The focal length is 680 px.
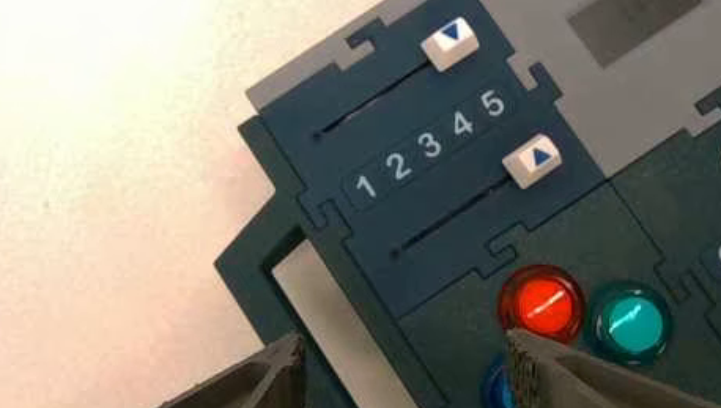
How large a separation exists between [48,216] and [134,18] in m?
0.118

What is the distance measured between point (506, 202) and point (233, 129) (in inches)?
6.47

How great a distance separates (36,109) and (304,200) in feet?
0.632

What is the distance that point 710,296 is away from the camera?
258 millimetres

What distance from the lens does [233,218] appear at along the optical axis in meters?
0.360

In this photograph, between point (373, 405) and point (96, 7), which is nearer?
point (373, 405)

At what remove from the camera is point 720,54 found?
0.273m

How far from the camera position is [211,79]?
0.372 metres

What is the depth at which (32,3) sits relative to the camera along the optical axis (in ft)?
1.256

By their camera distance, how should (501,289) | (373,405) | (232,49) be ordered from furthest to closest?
(232,49) → (373,405) → (501,289)

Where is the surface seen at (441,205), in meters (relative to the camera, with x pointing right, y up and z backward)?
(0.032, -0.001, -0.268)

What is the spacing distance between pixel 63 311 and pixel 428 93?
0.224 meters

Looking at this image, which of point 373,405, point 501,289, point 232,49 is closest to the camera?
point 501,289

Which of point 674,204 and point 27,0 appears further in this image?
point 27,0

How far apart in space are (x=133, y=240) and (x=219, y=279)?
0.168ft

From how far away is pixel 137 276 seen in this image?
35.7cm

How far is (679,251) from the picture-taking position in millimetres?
261

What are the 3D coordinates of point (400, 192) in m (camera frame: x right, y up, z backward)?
(0.016, 0.004, -0.269)

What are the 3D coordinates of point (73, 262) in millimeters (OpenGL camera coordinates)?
(-152, -31, -360)

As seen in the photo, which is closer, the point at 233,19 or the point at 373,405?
the point at 373,405

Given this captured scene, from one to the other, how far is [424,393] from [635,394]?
0.539ft

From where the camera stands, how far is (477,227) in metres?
0.266

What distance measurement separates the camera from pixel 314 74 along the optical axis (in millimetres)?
278
